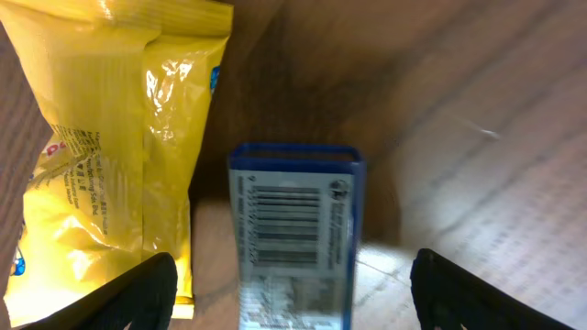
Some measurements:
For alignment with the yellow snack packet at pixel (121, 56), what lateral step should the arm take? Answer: left by 1.9 inches
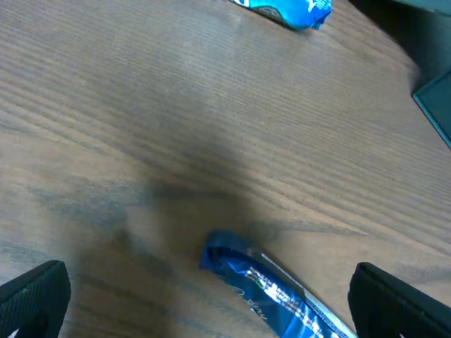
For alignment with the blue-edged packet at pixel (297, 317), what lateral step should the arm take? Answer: right by 2.1 inches
